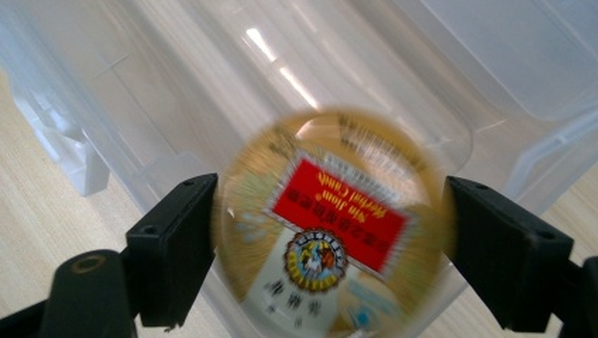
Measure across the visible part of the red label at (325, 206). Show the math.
Actual size ≈ 3.2 cm
Edge pixels: (286, 185), (395, 245)
Apparent size = sqrt((395 - 286)^2 + (245 - 185)^2) = 124 px
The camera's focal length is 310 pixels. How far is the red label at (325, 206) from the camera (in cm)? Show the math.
Depth = focal length * actual size / apparent size = 310 * 3.2 / 124 = 8.0 cm
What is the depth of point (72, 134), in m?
0.112
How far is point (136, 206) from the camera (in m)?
0.202
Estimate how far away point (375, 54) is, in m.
0.229
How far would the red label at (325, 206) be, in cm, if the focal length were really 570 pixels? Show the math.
Depth = focal length * actual size / apparent size = 570 * 3.2 / 124 = 14.7 cm
